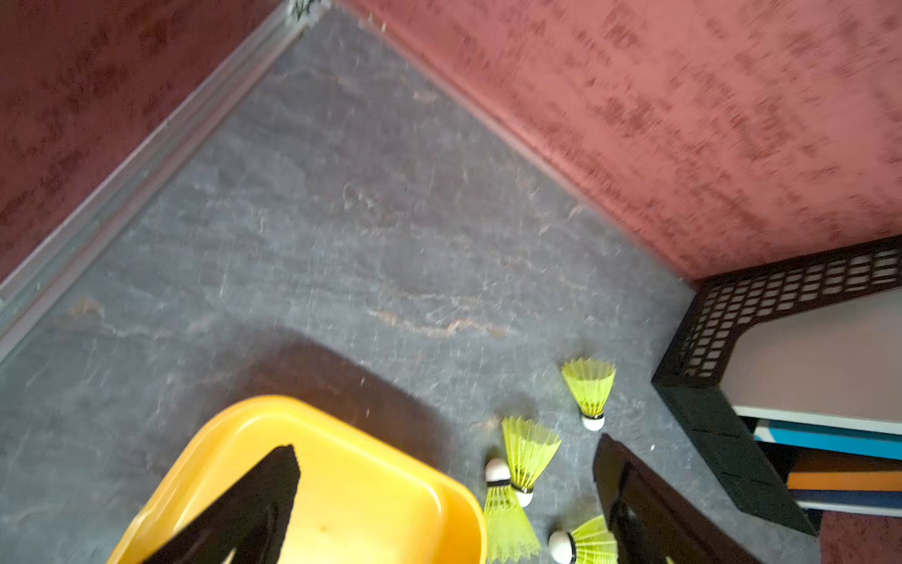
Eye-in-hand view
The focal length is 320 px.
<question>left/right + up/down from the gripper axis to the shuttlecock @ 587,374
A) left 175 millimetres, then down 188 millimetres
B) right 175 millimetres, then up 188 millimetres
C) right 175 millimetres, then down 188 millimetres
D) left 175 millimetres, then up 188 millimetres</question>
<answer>C</answer>
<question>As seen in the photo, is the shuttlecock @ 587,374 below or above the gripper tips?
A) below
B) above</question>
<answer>B</answer>
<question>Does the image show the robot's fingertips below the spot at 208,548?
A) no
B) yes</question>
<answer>A</answer>
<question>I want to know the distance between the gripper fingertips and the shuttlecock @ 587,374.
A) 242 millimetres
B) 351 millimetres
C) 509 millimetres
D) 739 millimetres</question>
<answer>B</answer>
